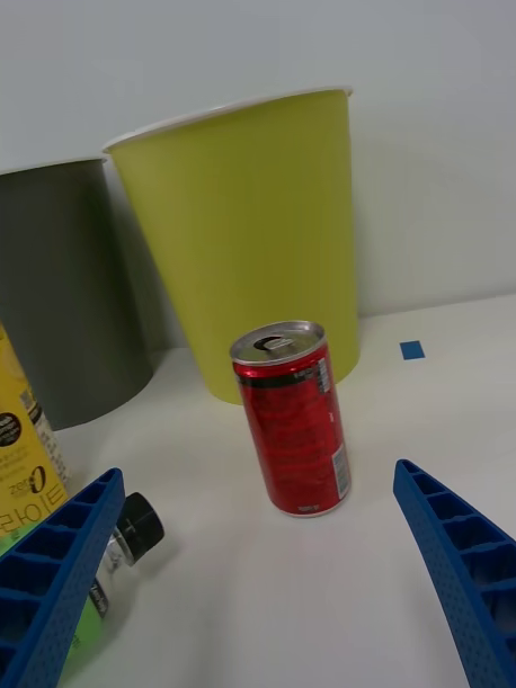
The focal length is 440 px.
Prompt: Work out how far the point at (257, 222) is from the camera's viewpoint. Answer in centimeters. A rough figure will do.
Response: About 32 centimeters

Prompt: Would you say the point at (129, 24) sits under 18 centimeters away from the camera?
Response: No

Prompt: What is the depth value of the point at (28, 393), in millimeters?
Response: About 289 millimeters

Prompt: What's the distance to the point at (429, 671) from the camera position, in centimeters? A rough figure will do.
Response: About 17 centimeters

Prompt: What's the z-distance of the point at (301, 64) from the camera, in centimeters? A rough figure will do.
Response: About 42 centimeters

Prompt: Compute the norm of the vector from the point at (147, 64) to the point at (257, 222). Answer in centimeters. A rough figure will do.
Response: About 24 centimeters

